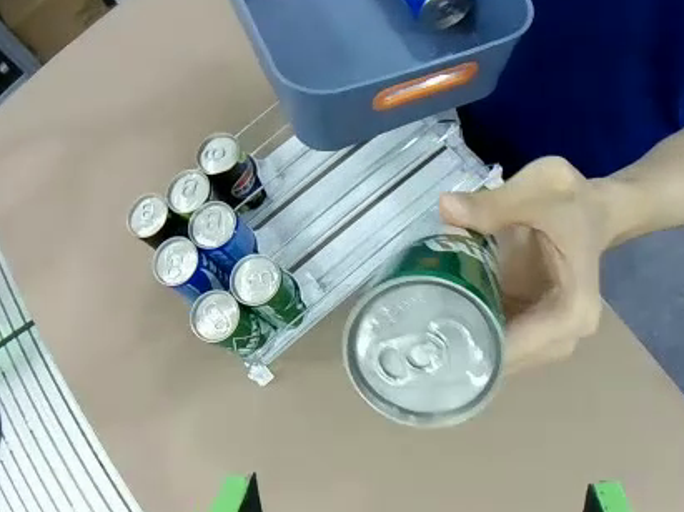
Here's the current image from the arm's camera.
The range from the camera to the dispenser at [363, 220] is seventy-three centimetres.
The scene depth at the blue bin at [330, 95] is thirty-eight centimetres.
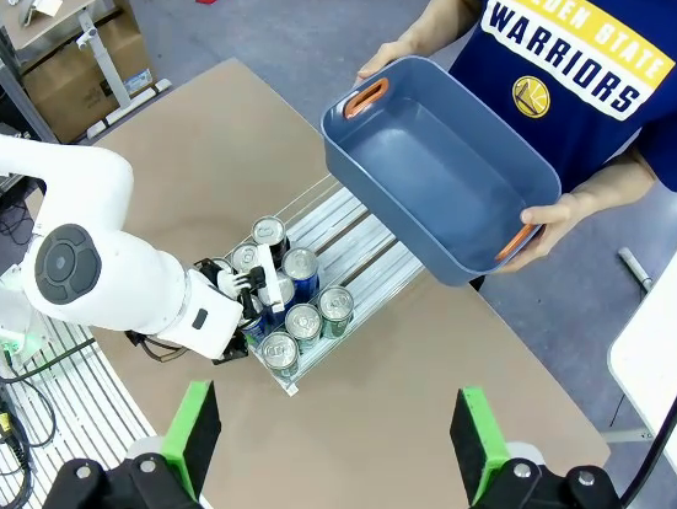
The range from the camera to the blue rectangular bin at [440, 169] is sixty-three centimetres.
The scene depth at the spot at [91, 55] is one hundred sixty-four centimetres.
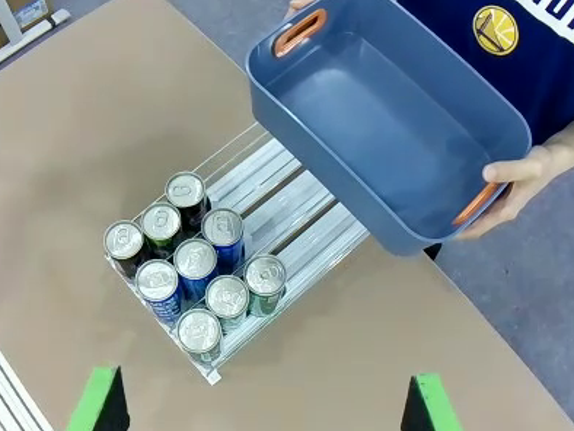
The range from the camera to the dispenser at [296, 204] is eighty centimetres.
The scene depth at the empty blue bin at [389, 117] is sixty-three centimetres.
